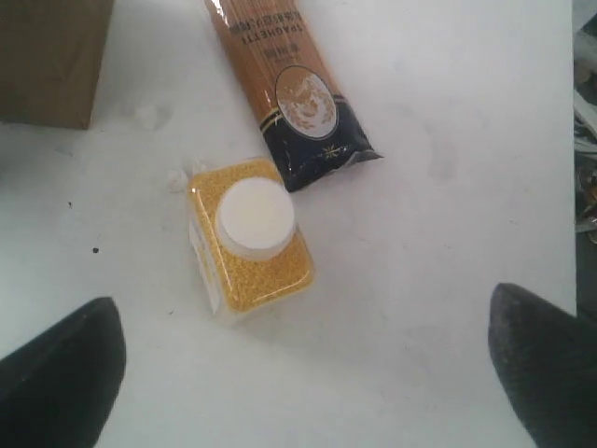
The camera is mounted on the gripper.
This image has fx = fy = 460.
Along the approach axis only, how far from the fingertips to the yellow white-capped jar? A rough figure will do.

10 cm

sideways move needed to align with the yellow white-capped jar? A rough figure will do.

Left: 2 cm

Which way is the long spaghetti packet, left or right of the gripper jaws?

Left

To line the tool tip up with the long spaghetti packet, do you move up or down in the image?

Up

